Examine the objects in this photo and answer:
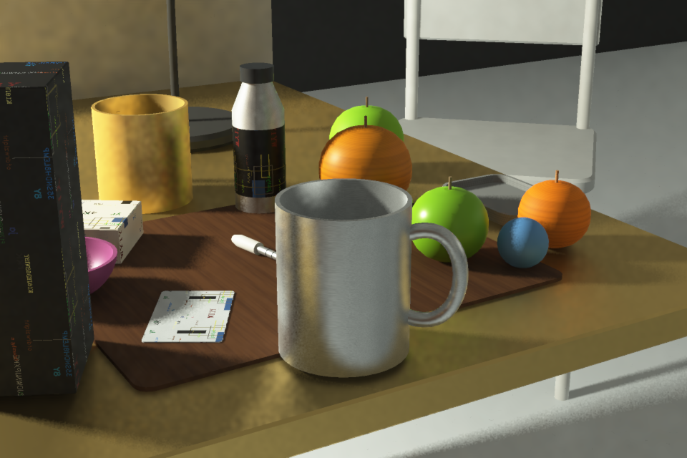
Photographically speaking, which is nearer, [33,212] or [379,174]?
[33,212]

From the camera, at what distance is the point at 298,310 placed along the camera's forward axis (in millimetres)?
644

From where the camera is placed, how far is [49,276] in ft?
1.976

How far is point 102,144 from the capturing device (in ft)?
3.092

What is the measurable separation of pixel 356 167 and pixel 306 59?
3892 mm

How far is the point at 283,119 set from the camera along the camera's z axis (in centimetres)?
93.4

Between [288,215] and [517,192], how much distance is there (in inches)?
16.63

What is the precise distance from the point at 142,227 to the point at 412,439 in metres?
1.157

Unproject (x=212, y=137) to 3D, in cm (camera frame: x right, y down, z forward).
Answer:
(-14.5, -10.1, 115.3)

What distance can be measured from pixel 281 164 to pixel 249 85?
0.255 ft

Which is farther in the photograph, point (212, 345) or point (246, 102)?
point (246, 102)

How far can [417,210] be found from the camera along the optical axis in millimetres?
814

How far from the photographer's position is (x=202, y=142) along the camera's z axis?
1145mm

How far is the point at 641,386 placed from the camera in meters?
2.128

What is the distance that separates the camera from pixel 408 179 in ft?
3.034

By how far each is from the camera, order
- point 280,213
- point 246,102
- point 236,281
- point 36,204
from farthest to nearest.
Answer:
point 246,102 → point 236,281 → point 280,213 → point 36,204

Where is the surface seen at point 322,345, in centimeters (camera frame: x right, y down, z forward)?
(-1.3, 7.2, 64.3)

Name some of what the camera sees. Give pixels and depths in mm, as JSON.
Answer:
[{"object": "mug", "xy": [352, 275], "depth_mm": 625}, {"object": "ball", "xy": [522, 242], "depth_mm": 795}]
